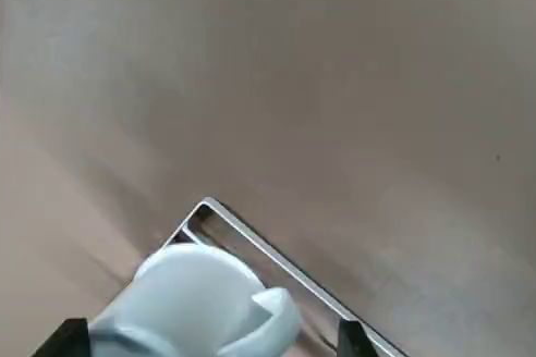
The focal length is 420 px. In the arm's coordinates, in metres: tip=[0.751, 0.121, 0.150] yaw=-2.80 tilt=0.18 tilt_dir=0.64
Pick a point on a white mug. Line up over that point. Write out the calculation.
White mug: pixel (177, 332)
Spot straight below the gripper: (215, 326)
Offset right in the picture ≈ -0.012 m
Offset up in the picture ≈ 0.003 m
Picture right, in the arm's axes = (cos(yaw), sin(yaw)) = (cos(-2.80), sin(-2.80)) = (-0.942, -0.335)
Picture up, in the arm's axes = (-sin(yaw), cos(yaw)) = (0.335, -0.942)
Move = offset right × picture right + offset up × picture up = -0.012 × (-0.942, -0.335) + 0.003 × (0.335, -0.942) = (0.012, 0.001) m
Target = tip + move = (0.751, 0.121) + (0.012, 0.001) = (0.763, 0.122) m
Distance to move = √(0.012² + 0.001²) = 0.012 m
Lined up already (within 0.02 m)? 0.012 < 0.02, so yes
